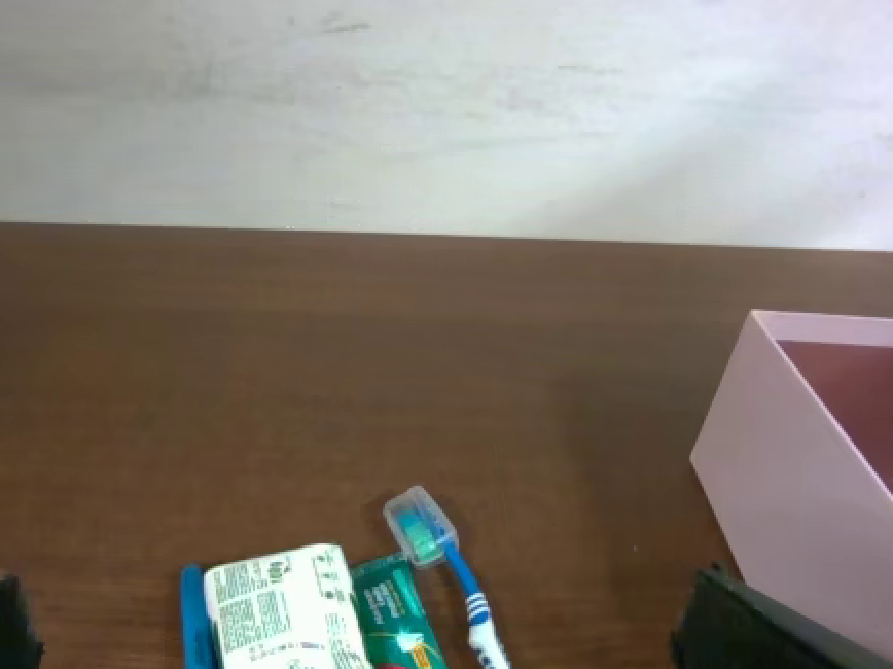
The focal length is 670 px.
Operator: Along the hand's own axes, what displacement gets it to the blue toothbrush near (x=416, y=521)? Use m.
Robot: 0.025 right, then 0.122 down, then 0.172 forward
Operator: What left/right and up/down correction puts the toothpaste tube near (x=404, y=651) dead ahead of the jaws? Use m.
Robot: 0.016 right, then 0.130 down
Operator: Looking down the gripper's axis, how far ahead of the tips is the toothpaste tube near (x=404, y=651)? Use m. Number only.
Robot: 0.106
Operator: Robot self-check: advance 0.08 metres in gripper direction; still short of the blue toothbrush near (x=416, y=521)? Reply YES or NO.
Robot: YES
